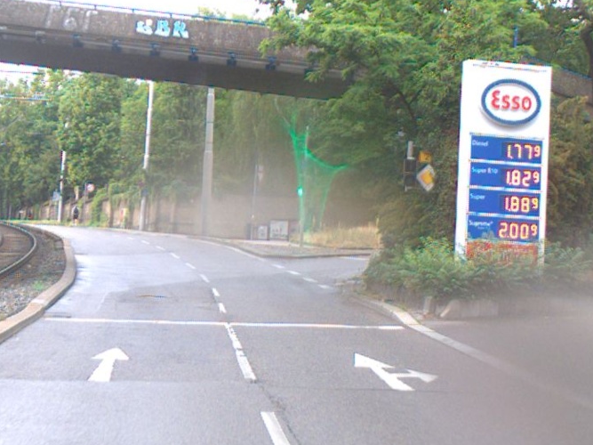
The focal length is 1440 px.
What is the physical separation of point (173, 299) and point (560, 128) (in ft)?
30.5

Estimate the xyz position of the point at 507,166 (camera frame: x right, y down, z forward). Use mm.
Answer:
(4148, -1044, 29027)

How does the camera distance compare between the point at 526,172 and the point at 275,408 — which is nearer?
the point at 275,408

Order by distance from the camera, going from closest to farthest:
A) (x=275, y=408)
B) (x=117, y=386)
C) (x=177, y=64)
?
1. (x=275, y=408)
2. (x=117, y=386)
3. (x=177, y=64)

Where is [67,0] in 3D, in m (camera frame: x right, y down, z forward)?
(-6.01, -5.55, 37.31)

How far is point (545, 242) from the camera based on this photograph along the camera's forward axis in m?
29.1

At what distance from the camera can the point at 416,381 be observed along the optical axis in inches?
632

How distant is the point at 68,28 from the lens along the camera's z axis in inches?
1442

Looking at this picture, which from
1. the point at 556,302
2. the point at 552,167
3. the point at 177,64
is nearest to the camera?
the point at 556,302

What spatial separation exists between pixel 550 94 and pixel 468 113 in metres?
4.60

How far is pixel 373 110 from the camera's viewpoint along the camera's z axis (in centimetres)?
3236

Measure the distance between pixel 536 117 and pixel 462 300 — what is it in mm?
4492

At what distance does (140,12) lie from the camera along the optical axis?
37146 millimetres

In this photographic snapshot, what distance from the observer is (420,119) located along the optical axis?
31657mm

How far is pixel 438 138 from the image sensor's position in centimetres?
3026

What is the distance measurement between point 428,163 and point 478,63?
238 cm

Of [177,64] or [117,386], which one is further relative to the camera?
[177,64]

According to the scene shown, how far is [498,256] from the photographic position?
89.4ft

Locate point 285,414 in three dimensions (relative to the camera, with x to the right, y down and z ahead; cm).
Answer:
(-9, 159, 1257)

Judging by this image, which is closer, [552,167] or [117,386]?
[117,386]

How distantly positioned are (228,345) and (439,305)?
7661 mm

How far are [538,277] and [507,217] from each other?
1380 millimetres

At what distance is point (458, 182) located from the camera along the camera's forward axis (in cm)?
2991
